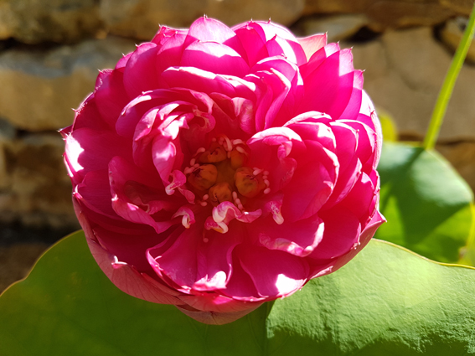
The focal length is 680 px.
depth of pixel (429, 234)
(in metres)
0.464 m

Estimate, in the real 3D scene, the distance from the large round green leaf @ (424, 203) to the outer petal @ (126, 271). (in metres)
0.246 m

The outer petal @ (126, 271) — depth in metres?
0.308 m

How far apart are pixel (117, 150) and pixel (429, 234) in real space, point to point in metres?
0.232 m

Range to pixel (125, 225) in metres?
0.338 m

Which has the larger distance to the camera, the large round green leaf @ (424, 203) or pixel (106, 151)?
the large round green leaf @ (424, 203)

what is distance of pixel (117, 150) to the camera
(in metres)
0.347 m

